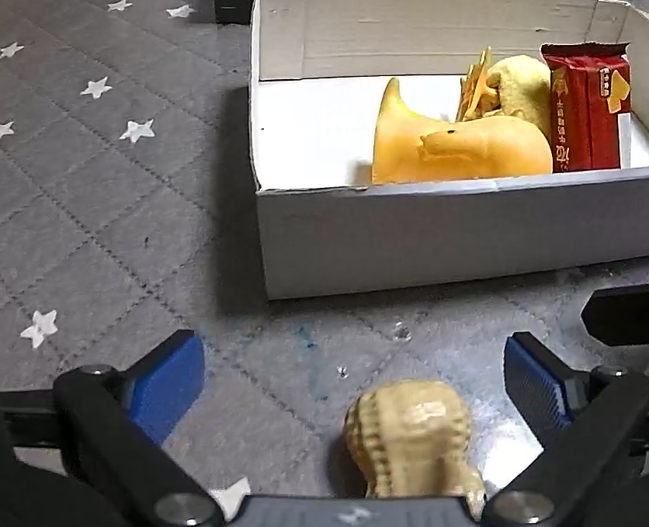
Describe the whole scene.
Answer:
A black gripper with blue pads is open over a grey quilted surface with white stars, and a tan object lies between its jaws. Beyond it is an open cardboard box holding some yellow items and a red packet.
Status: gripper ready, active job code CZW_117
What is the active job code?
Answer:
The active job code is CZW_117.
What's the camera depth reading for the pale yellow toy located at [522, 89] (centimetres)?
Answer:
28.9 centimeters
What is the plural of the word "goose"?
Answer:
The plural of "goose" is "geese".
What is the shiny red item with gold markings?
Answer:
It is a small packet.
Checking: how far is the surface at [155, 463] from my camera right now (centimetres)?
Answer:
7.5 centimeters
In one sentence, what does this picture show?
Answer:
The picture shows a gripper near a small tan object, with an open box of small items behind it.
dist the red snack packet located at [588, 109] to the peanut-shaped toy located at [411, 448] (centimetres)?
Answer:
20.3 centimeters
How far back from the lens is the peanut-shaped toy located at [411, 448] (centimetres)?
Answer:
18.2 centimeters
